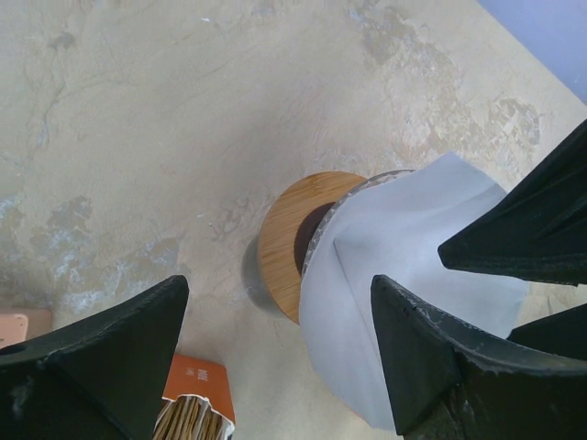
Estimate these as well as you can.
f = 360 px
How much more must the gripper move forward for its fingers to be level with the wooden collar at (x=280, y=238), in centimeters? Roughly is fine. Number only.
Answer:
5
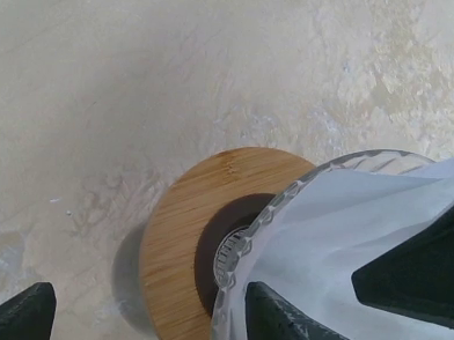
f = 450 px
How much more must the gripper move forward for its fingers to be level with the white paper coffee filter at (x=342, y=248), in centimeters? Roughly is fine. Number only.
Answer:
2
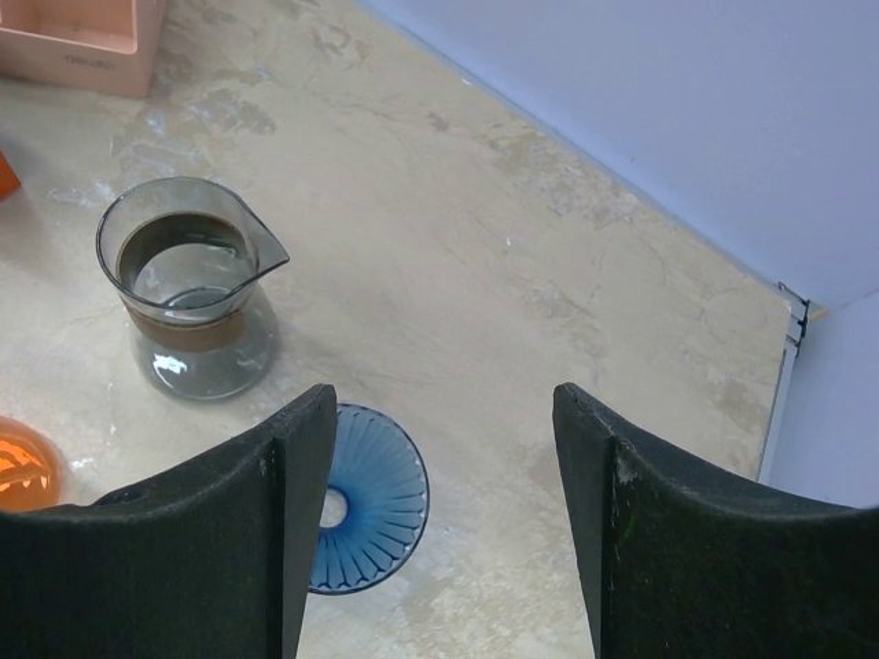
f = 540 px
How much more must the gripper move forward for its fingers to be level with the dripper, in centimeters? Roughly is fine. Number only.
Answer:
5
